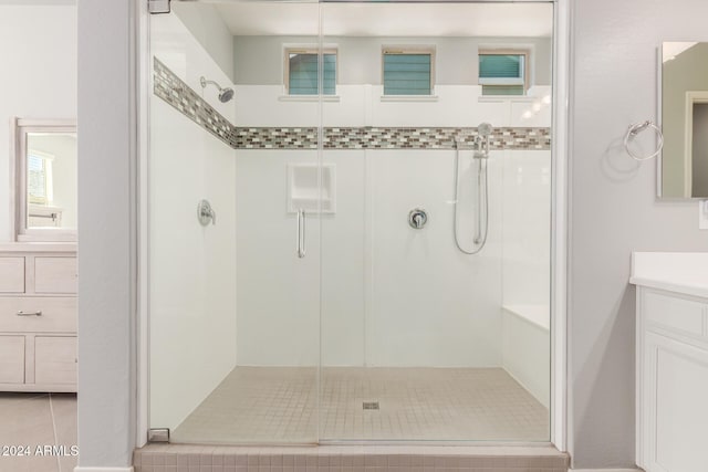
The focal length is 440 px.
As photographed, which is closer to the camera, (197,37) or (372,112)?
(197,37)

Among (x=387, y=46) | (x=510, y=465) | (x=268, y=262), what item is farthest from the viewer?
(x=387, y=46)

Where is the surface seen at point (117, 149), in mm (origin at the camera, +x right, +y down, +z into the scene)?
(-946, -346, 1746)

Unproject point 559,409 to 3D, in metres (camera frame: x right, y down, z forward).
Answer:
(0.85, 0.72, 1.80)

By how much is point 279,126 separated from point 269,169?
0.73 ft

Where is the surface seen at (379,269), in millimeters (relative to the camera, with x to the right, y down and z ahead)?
(163, 208, 2727)

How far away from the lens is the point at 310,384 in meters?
2.10

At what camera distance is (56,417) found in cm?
243

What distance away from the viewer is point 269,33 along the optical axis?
83.6 inches

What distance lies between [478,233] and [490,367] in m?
0.82

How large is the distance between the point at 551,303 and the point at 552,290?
0.20 feet

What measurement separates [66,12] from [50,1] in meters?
0.11

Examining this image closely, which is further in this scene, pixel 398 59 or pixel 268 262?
pixel 398 59

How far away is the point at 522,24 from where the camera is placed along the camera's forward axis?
221 cm

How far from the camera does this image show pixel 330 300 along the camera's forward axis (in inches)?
102

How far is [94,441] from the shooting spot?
1.74m

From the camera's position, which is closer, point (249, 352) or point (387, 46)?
point (249, 352)

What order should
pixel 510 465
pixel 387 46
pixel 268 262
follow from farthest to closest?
pixel 387 46 > pixel 268 262 > pixel 510 465

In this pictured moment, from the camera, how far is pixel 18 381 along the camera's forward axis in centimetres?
264

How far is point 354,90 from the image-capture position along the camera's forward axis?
8.66 ft

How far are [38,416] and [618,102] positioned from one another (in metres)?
3.29

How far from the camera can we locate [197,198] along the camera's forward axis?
209 centimetres

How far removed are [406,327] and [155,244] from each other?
155cm
